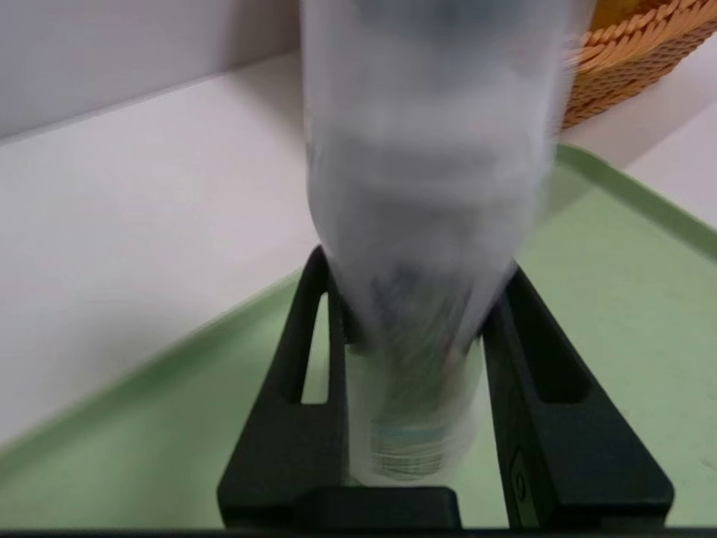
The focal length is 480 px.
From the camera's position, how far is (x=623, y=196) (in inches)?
9.88

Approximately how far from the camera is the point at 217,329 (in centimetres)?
17.6

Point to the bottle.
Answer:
[427,187]

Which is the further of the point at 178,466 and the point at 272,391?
the point at 178,466

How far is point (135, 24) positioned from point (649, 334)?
0.290 metres

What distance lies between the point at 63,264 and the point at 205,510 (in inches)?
4.71

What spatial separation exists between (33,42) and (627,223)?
302 millimetres

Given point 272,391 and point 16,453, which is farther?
point 16,453

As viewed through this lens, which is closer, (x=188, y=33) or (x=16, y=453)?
(x=16, y=453)

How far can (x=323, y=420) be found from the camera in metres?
0.075

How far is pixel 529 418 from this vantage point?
7.6 centimetres

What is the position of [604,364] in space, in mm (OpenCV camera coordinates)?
(99, 38, 191)

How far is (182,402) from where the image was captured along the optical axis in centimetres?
16.5

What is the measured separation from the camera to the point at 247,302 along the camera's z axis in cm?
18.4

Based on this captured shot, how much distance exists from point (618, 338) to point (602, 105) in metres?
0.176

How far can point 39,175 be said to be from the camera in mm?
230

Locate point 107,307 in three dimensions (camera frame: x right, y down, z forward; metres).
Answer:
(-0.098, 0.015, 0.190)

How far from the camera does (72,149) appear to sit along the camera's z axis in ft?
0.800
